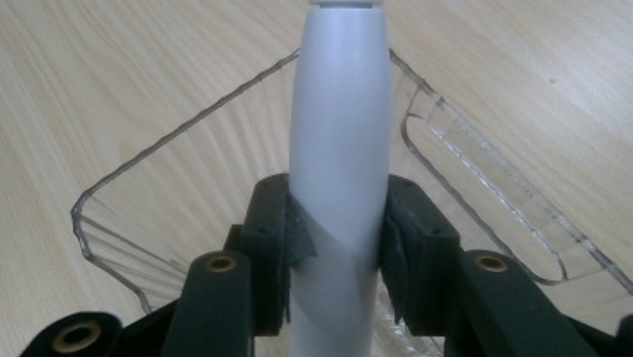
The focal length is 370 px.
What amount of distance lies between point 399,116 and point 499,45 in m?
0.092

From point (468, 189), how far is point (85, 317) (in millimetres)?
194

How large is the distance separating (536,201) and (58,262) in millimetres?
258

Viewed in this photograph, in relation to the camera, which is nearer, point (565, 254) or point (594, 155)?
point (565, 254)

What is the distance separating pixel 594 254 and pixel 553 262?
0.022 meters

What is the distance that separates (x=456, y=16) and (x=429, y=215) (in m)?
0.232

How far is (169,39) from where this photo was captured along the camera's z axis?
0.825 feet

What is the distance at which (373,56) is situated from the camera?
8.1 cm

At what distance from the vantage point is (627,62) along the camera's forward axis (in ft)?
0.816

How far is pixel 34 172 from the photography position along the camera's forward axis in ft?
0.683

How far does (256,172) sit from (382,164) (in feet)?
0.436

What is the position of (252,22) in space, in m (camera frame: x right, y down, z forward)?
(-0.045, -0.110, 0.259)

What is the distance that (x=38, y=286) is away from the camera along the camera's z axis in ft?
0.597

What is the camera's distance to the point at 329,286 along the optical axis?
0.294ft

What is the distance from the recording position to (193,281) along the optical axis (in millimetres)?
63

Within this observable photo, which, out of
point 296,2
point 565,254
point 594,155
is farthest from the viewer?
point 296,2

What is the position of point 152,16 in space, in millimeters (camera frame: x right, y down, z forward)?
(-119, -118, 261)

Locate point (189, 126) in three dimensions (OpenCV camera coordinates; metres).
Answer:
(-0.077, -0.032, 0.222)

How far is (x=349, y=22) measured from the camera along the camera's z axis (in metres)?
0.079

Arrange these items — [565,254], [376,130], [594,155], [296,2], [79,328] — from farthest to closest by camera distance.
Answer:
[296,2] > [594,155] > [565,254] > [376,130] > [79,328]

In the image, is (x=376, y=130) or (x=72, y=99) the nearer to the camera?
(x=376, y=130)

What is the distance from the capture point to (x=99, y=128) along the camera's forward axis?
0.221 metres
